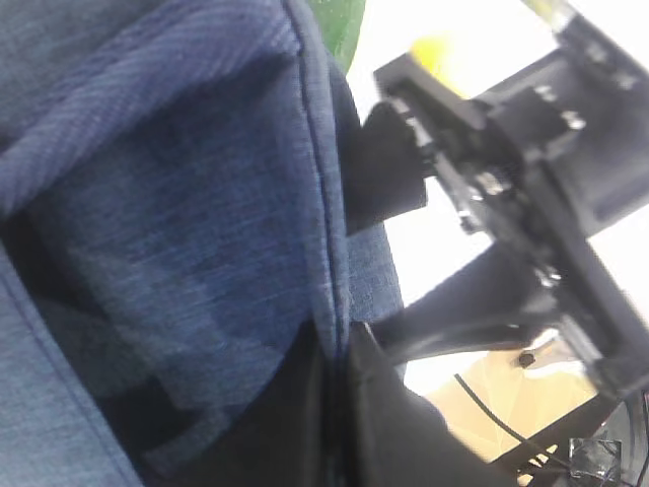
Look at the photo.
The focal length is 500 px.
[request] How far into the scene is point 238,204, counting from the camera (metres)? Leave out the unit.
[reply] 0.109
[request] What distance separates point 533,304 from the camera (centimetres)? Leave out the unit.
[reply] 14.3
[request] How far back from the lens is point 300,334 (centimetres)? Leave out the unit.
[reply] 10.9
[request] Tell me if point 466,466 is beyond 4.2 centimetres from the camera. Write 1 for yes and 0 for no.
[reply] 1
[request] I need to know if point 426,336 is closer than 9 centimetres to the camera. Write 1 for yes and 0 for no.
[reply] 0
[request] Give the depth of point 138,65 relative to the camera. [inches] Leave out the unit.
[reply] 3.7
